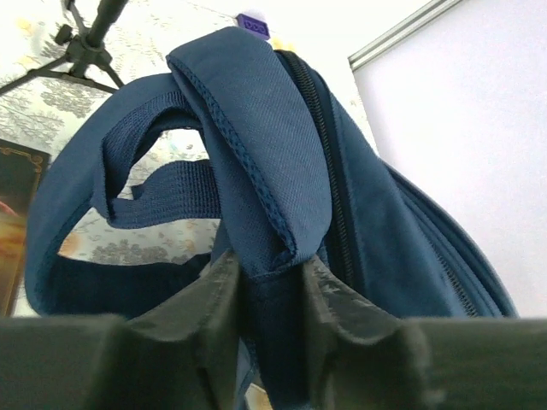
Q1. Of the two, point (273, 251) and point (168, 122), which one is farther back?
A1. Probably point (168, 122).

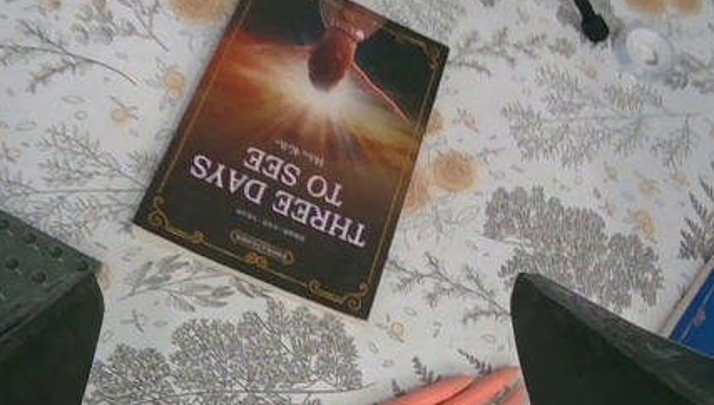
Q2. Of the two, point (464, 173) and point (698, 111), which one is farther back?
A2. Probably point (698, 111).

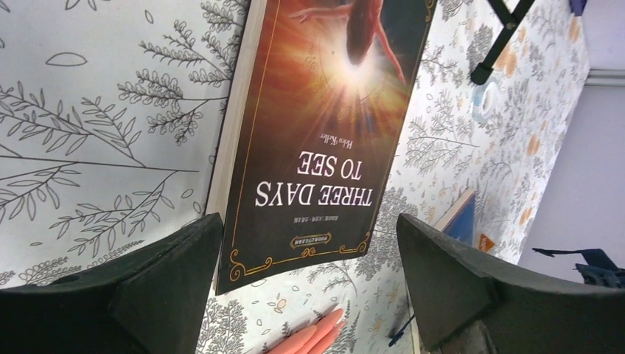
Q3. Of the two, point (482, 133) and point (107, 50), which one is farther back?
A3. Probably point (482, 133).

